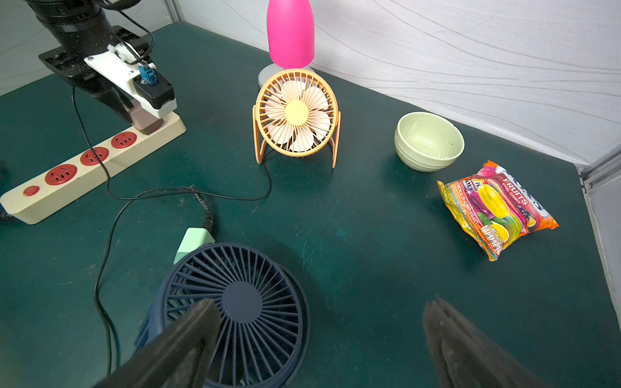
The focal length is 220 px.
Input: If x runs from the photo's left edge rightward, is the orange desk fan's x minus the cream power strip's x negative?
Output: No
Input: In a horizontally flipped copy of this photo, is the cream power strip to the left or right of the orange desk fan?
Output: Right
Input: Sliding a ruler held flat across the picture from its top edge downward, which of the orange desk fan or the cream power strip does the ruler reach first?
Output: The orange desk fan
